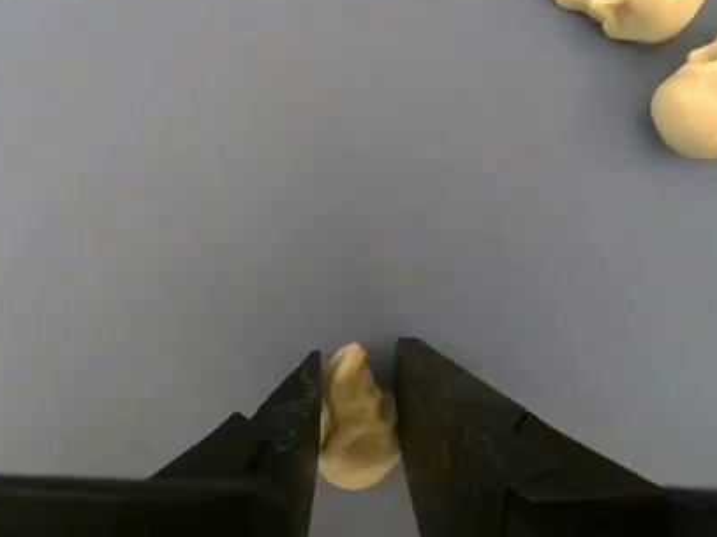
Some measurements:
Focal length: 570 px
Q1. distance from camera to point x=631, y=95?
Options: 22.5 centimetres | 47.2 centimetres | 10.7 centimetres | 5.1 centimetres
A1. 10.7 centimetres

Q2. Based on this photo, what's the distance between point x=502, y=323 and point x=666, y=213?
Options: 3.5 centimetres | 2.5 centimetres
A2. 3.5 centimetres

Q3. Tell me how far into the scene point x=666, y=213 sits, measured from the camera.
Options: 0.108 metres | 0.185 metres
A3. 0.108 metres

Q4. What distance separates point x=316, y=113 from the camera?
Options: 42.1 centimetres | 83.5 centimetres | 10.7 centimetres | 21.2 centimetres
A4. 10.7 centimetres

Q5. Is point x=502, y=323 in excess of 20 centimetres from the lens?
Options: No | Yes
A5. No

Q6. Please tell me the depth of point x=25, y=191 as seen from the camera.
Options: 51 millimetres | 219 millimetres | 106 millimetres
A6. 106 millimetres

